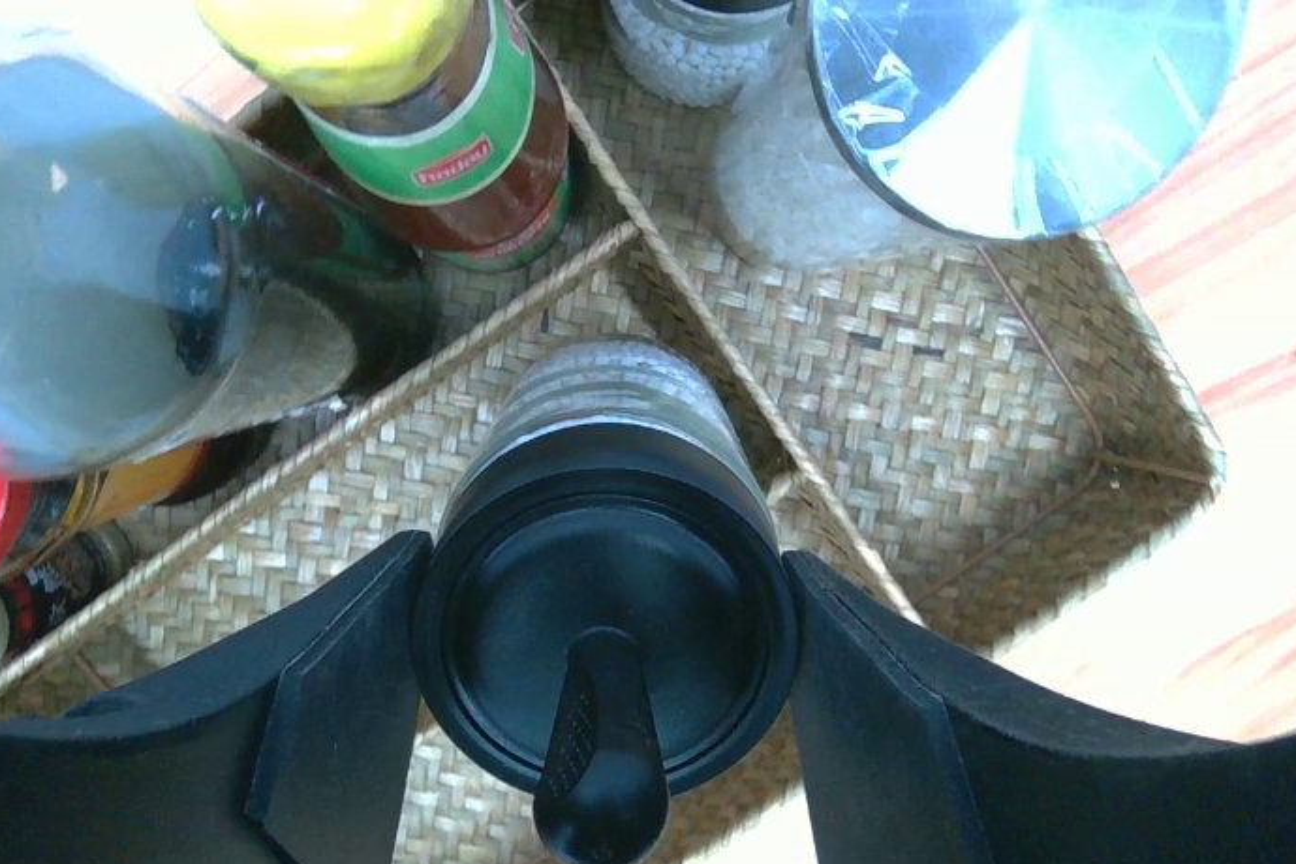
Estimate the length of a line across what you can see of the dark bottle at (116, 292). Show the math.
Actual span: about 5.3 cm
Opposite edges: (116, 79), (116, 461)
Span in pixels = 461 - 79 = 382 px
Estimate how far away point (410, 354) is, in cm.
25.4
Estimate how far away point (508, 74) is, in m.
0.132
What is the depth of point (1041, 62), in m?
0.125
